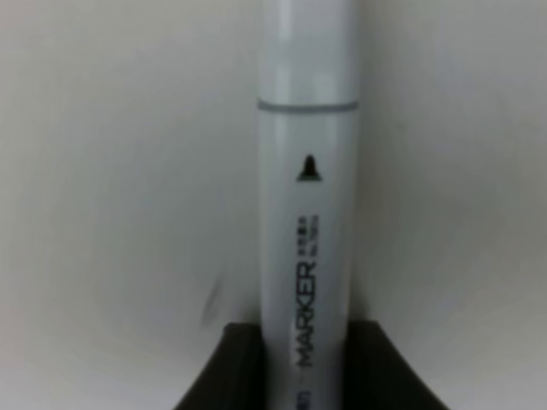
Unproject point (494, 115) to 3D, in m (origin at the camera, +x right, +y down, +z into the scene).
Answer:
(0.039, -0.016, 0.109)

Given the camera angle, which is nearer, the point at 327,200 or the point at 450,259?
the point at 327,200

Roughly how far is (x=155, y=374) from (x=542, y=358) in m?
0.082

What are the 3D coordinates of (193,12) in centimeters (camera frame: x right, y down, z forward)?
(-1.3, -3.2, 10.2)

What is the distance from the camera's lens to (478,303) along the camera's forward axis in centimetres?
12.4

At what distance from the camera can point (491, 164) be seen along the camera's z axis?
0.369ft

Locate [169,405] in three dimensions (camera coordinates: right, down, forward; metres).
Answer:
(-0.023, 0.044, 0.136)

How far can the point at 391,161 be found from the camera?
4.42 inches

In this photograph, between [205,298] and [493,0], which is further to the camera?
[205,298]

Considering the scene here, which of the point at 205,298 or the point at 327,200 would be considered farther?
the point at 205,298

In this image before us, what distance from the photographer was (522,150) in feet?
0.365

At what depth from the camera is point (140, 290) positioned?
0.124m

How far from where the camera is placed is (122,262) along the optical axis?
121 mm

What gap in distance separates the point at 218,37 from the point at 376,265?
0.053 m

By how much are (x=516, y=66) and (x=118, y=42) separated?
0.068 metres

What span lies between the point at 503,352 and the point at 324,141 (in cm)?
6.8

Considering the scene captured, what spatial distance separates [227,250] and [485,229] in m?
0.050

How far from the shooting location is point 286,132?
92mm

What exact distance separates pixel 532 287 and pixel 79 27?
98mm

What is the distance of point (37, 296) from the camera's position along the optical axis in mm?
125

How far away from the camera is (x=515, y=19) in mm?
102
